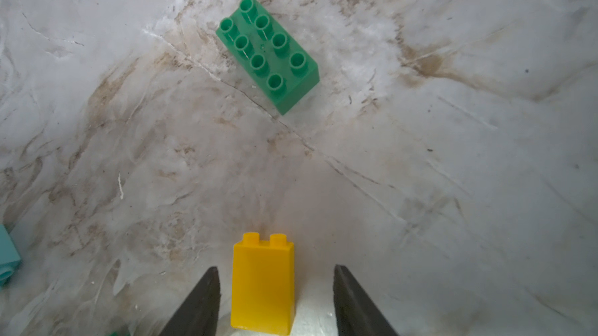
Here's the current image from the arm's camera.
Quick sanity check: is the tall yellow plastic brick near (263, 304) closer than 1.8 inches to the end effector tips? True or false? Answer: True
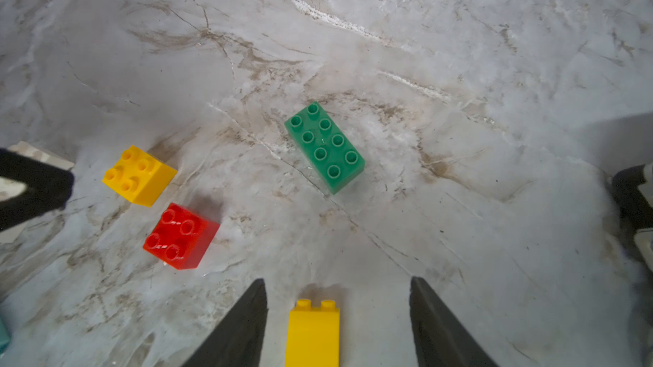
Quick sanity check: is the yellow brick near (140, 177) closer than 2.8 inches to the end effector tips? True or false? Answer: False
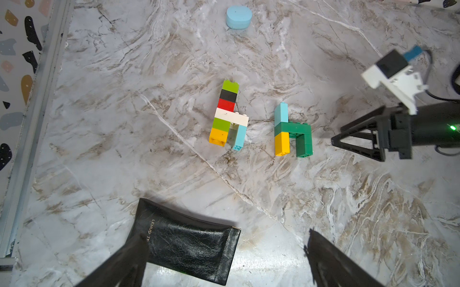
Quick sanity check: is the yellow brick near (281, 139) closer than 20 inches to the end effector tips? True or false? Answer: True
